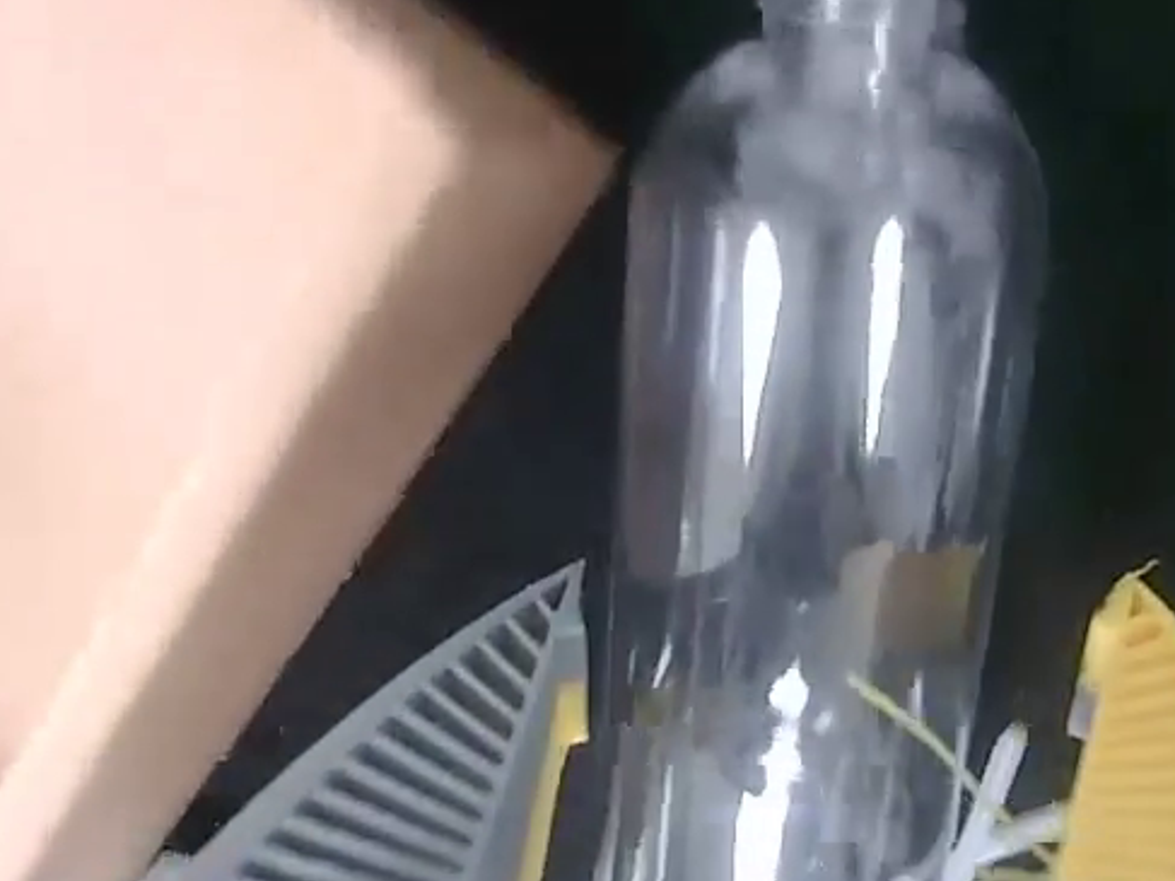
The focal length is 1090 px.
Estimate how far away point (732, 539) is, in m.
0.140
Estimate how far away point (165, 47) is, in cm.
19.4
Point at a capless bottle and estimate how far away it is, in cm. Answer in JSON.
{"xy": [816, 483], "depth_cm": 13.8}
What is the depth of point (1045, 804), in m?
0.173
